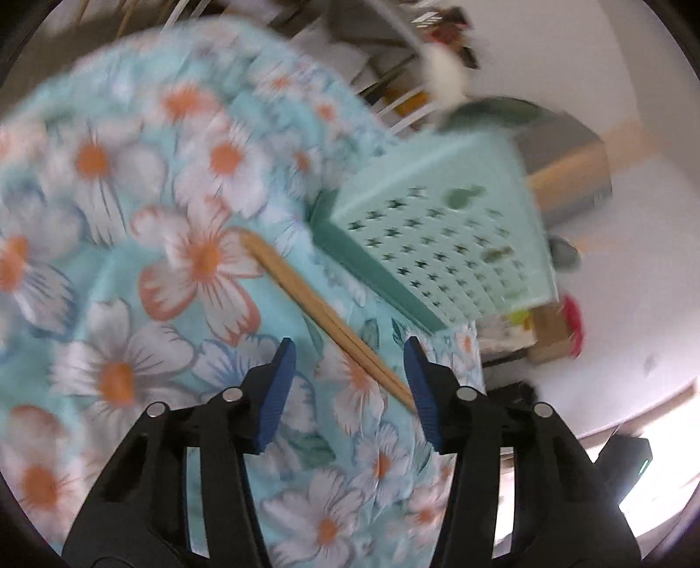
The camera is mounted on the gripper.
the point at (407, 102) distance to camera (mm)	1509
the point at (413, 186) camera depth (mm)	137
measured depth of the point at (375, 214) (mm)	158
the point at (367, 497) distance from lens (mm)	123
